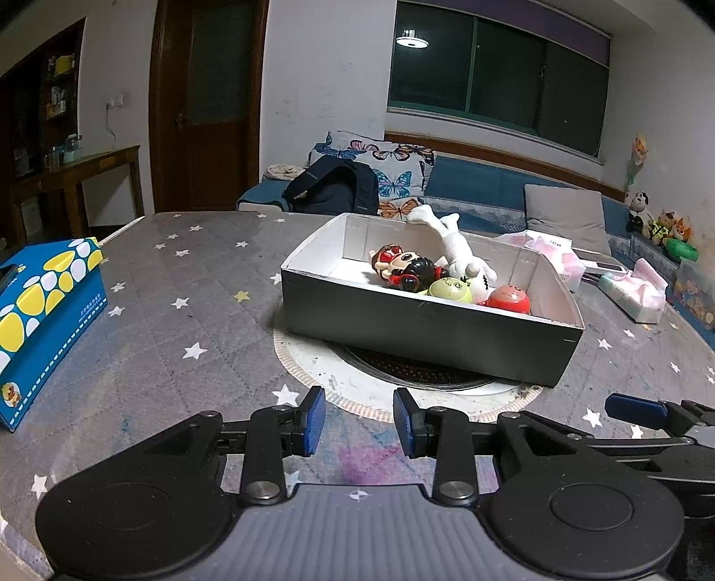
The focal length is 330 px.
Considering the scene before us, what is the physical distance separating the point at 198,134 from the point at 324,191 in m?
1.468

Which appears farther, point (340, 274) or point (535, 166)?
point (535, 166)

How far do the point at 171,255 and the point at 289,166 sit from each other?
1315 millimetres

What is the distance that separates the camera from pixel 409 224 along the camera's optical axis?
1.400 ft

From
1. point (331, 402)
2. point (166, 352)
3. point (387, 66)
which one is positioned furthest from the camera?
point (387, 66)

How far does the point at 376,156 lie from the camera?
1.605 meters

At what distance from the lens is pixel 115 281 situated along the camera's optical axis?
1.261 ft

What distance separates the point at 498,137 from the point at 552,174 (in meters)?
0.510

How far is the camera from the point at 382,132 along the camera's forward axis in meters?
1.850

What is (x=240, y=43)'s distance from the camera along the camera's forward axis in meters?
1.609

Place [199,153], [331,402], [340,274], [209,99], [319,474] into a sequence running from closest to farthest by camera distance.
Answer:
1. [319,474]
2. [331,402]
3. [340,274]
4. [209,99]
5. [199,153]

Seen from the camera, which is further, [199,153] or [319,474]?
[199,153]

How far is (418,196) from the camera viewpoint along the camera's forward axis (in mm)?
1670

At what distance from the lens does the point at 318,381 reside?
0.276 m

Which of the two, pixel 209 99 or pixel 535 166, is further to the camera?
pixel 535 166

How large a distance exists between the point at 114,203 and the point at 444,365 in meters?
2.843

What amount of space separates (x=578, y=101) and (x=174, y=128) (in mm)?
3396

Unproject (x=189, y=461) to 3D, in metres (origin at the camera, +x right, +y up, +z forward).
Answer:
(-0.040, -0.034, 0.065)

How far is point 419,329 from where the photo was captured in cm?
28.2

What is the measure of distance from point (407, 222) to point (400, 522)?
410mm

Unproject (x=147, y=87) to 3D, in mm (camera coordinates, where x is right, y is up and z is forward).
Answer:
(-1498, 1594, 1554)

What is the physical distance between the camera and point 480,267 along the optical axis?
0.372m

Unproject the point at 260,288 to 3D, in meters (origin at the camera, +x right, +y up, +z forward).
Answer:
(-0.123, 0.033, 0.397)
